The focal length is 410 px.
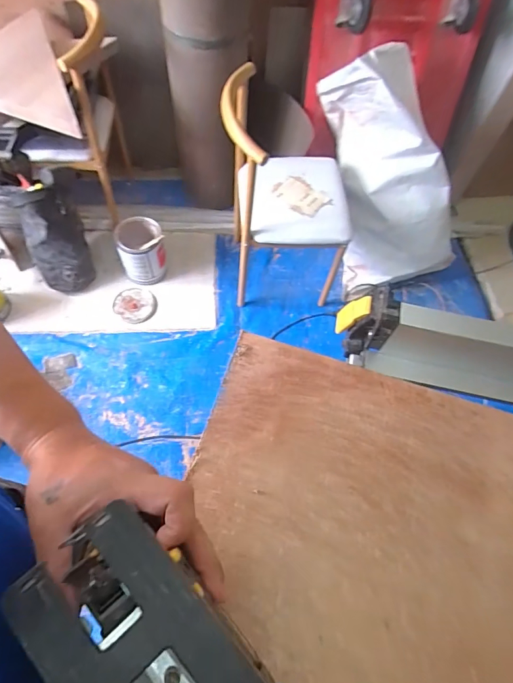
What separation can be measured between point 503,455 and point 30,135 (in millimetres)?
1463

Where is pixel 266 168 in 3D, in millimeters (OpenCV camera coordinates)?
(34, -576, 1351)

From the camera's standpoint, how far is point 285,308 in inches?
62.24

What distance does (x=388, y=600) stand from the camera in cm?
40.0

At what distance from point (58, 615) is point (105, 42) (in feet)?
5.264

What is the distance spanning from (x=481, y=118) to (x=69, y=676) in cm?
181.2

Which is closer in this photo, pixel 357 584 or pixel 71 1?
pixel 357 584

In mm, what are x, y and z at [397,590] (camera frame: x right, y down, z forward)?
(140, 247, 404)

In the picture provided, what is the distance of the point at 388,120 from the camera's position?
1.250 meters

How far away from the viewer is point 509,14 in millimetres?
1287

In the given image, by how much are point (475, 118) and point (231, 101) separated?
0.970m

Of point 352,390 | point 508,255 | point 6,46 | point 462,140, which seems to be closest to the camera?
point 352,390

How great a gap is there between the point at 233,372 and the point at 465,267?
1585mm

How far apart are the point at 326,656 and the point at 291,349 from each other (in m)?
0.317

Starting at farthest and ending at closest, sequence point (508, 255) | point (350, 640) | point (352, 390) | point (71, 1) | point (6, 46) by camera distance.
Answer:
point (508, 255), point (71, 1), point (6, 46), point (352, 390), point (350, 640)

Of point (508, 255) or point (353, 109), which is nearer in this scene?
point (353, 109)

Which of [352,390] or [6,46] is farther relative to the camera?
[6,46]

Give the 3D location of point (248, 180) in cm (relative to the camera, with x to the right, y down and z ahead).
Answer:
(-2.6, -55.1, 139.4)

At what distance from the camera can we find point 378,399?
1.619ft

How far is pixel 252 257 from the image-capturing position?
1685mm

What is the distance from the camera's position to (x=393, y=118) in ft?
4.040

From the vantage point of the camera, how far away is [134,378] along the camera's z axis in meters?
1.434

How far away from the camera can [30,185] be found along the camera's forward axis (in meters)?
1.342
